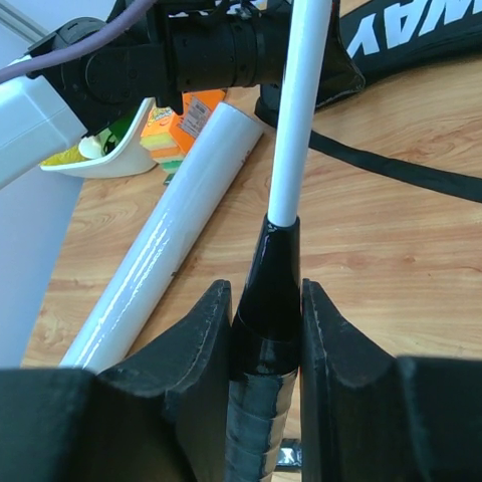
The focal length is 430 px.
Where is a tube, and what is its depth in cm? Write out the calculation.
Location: (228, 138)
Opposite edges: (140, 232), (184, 259)
Size in pixels = sqrt((184 - 140)**2 + (259 - 232)**2) = 52 px
Real size ~ 6.2 cm
Distance = focal length * real size / size in pixels = 430 * 6.2 / 52 = 51.3 cm
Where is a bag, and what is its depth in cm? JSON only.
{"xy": [400, 35], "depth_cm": 43.9}
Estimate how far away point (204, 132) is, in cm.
51.4
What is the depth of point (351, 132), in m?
0.45
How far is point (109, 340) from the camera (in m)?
0.52
